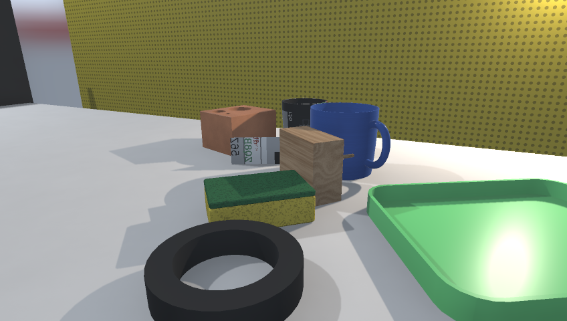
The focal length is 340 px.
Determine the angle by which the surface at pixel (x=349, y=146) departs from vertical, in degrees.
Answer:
2°.
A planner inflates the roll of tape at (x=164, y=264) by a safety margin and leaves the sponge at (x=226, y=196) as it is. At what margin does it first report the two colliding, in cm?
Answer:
1.4 cm.
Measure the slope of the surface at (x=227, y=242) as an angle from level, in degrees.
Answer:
90°.
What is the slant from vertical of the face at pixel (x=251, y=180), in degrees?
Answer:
90°.
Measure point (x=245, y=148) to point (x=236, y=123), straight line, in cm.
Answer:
5.9 cm.
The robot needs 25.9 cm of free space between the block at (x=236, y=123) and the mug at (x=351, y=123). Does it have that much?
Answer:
No.
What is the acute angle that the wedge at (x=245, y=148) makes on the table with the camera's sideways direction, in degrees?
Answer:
1°.
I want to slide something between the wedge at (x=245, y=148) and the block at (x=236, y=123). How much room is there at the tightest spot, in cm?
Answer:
1.0 cm.
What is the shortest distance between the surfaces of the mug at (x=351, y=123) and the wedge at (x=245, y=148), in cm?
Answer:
3.0 cm.
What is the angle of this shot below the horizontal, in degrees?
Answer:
17°.
